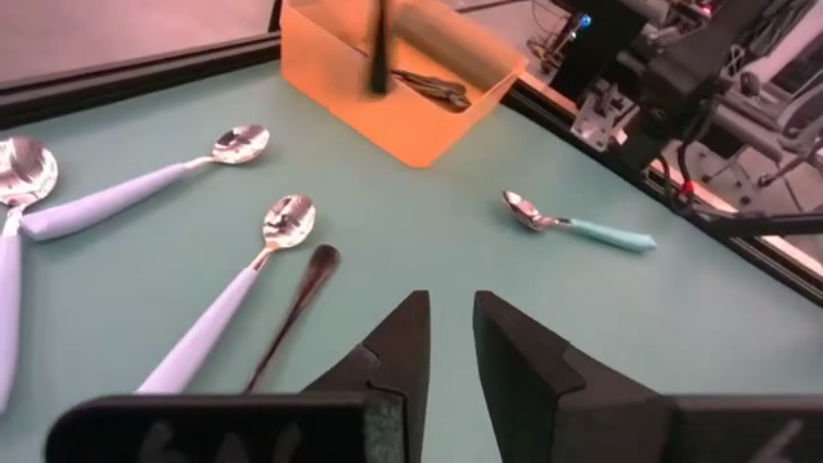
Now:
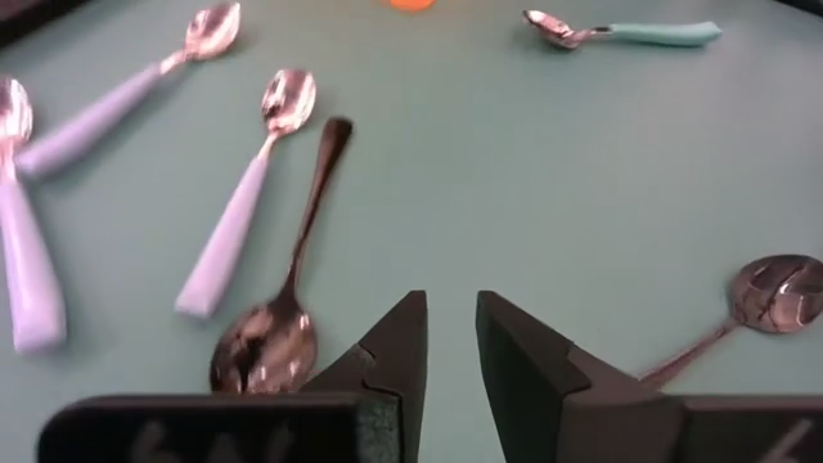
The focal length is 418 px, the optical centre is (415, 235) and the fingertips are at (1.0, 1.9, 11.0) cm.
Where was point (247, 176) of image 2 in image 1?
[236, 282]
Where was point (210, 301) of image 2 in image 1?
[173, 390]
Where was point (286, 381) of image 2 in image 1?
out of view
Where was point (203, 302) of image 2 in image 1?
[167, 389]
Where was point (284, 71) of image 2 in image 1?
[292, 197]
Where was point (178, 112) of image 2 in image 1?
[189, 207]
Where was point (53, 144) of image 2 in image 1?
[65, 210]
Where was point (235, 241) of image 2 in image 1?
[206, 345]
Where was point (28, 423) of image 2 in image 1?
out of view
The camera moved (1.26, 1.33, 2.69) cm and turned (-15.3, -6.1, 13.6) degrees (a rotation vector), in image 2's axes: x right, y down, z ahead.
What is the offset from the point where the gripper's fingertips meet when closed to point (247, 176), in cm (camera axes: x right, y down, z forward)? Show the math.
Same point in image 1: (236, 282)
Lens distortion: small
With the camera's turn undone = (236, 282) rotated by (15.3, 6.1, -13.6) degrees = (290, 205)
Parallax in x = 290 - 247 = 43 px
Pixels from centre = 290 - 415 = -125 px
Depth = (focal length * move right - pixels from centre * move ahead) / parallax = (418 * 1.26 - (-125) * 2.69) / 43 = (526.68 - (-336.25)) / 43 = 862.93 / 43 = 20.1 cm
Right of the camera = (x - centre x) * depth / focal length = (247 - 415) * 20.1 / 418 = -8.1 cm
Down from the camera = (y - centre y) * depth / focal length = (176 - 235) * 20.1 / 418 = -2.8 cm
From the fingertips = (right, down, depth) - fingertips = (-8.1, -2.8, 20.1) - (1.0, 1.9, 11.0) = (-9.1, -4.7, 9.1) cm
Would closing now pinch that exact spot? no
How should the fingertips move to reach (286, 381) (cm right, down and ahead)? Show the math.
Same point in image 1: out of view, so can't triangulate
Depth by eye ~ 15.3 cm
Right of the camera = (x - centre x) * depth / focal length = (286 - 415) * 15.3 / 418 = -4.7 cm
Down from the camera = (y - centre y) * depth / focal length = (381 - 235) * 15.3 / 418 = 5.3 cm
From the fingertips = (right, down, depth) - fingertips = (-4.7, 5.3, 15.3) - (1.0, 1.9, 11.0) = (-5.7, 3.4, 4.3) cm
Would closing now pinch that exact spot? no
